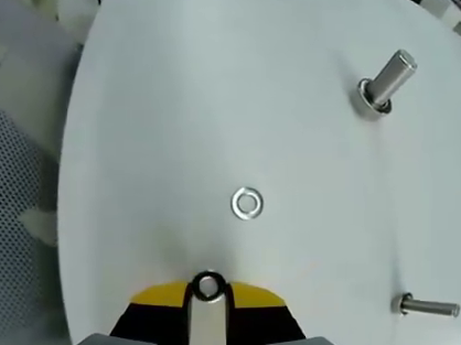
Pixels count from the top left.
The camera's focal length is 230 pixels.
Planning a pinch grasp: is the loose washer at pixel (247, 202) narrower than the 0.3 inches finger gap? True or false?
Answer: false
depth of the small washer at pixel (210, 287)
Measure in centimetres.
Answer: 11.9 centimetres
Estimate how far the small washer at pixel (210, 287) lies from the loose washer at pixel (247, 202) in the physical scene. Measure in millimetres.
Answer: 53 millimetres
